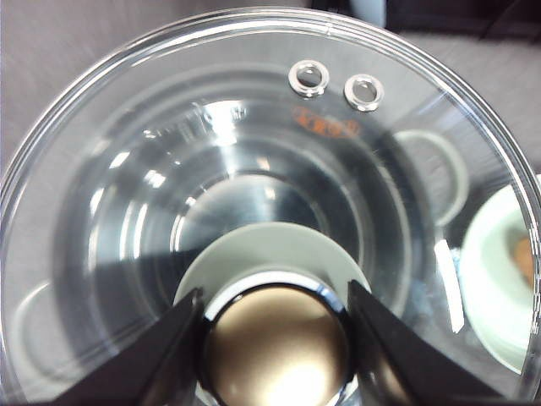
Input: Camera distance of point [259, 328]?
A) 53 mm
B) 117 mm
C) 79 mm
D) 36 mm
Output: C
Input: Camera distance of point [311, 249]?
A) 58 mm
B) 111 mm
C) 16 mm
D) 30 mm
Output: B
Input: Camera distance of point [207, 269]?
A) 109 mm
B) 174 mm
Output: A
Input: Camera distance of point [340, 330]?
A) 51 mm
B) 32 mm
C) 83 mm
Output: C
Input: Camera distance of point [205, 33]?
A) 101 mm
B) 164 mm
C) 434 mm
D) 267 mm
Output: B
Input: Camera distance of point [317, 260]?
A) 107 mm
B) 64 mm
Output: A
